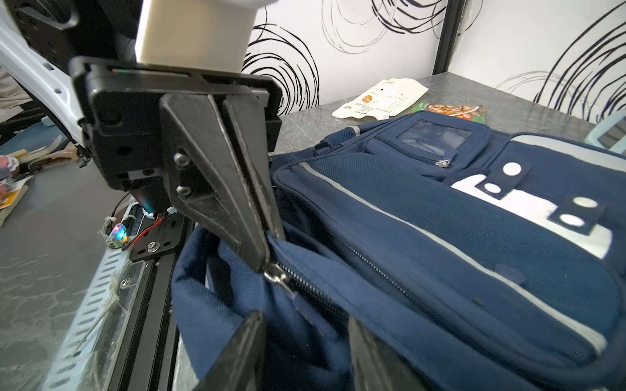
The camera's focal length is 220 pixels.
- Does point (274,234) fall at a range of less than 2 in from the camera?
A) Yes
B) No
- B
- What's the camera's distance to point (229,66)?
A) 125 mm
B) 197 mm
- A
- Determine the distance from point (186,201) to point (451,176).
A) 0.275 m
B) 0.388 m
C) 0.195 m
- A
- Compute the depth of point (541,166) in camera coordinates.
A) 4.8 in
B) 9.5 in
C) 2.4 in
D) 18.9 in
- B
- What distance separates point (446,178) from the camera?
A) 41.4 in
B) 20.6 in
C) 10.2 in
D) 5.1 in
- C
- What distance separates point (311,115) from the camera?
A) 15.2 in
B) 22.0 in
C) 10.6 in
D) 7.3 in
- B
